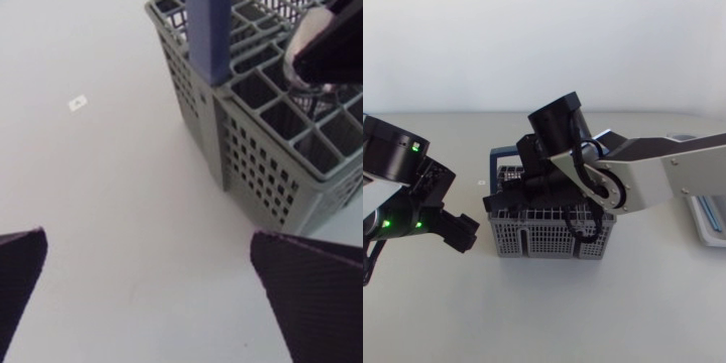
[request] Please report the distance between the lens and the point at x=324, y=223. Answer in a sentence.
[reply] It's 21.7 cm away.
[request] Between the point at x=252, y=362 and the point at x=324, y=223, what's the distance? Tell me briefly.
[reply] Best guess: 10.6 cm.
[request] If I'm looking through this camera, how far away is the point at x=168, y=129? Tell me briefly.
[reply] Depth: 27.6 cm.
[request] How do the point at x=271, y=104 and the point at x=252, y=362 compare, which is closer to the camera? Answer in a sentence.
[reply] It's the point at x=271, y=104.
[request] Less than 9 cm from the camera: is that where the point at x=205, y=321 is? Write 1 for yes and 0 for no.
[reply] 0
[request] Measure the straight-line distance from the point at x=3, y=289 to the point at x=168, y=129. Tell me briefly.
[reply] Somewhere around 21.9 cm.
[request] What is the distance between the camera and the point at x=3, y=289? Answer in a sentence.
[reply] It's 7.2 cm away.
[request] What distance is the point at x=274, y=106 from the camera at? Tell me briefly.
[reply] 13.3 cm, roughly.
